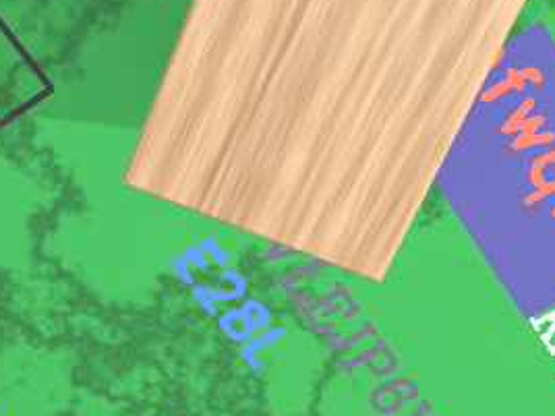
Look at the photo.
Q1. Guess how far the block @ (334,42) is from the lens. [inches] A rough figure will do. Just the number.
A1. 7

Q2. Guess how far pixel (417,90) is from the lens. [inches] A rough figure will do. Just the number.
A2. 7

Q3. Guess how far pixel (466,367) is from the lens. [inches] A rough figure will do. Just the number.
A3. 11

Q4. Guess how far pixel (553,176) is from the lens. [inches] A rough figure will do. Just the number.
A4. 11

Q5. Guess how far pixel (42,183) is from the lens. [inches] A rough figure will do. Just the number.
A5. 11

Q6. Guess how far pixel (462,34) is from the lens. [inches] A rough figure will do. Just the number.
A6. 7

